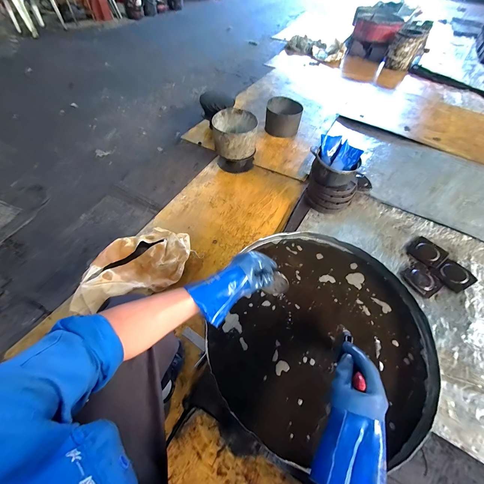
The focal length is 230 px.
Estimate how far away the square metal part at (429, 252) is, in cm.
130.6
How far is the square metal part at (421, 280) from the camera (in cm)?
121.5
